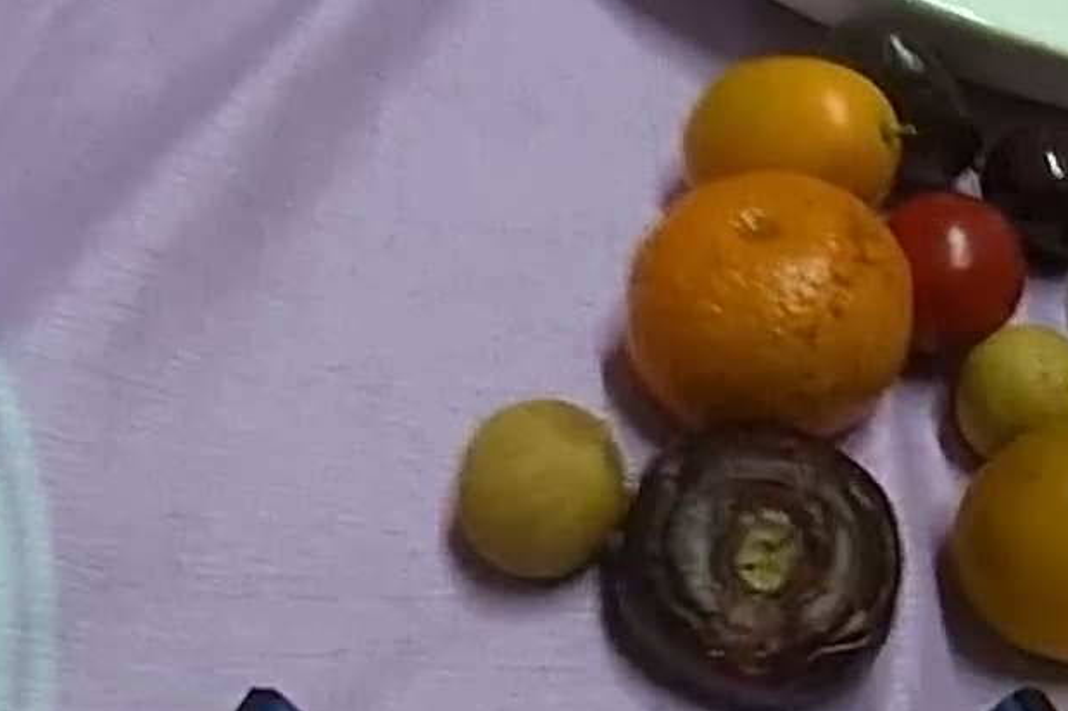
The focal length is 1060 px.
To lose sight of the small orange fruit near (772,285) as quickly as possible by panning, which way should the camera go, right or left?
Left.
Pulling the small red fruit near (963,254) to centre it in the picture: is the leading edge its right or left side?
Left.
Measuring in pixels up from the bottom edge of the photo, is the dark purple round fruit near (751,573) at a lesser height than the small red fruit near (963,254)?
Yes.
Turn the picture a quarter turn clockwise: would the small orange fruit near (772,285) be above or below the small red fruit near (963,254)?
Above.
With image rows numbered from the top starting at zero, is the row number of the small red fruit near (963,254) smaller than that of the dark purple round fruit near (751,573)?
Yes.
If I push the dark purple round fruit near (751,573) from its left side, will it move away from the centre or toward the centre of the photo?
Away from the centre.
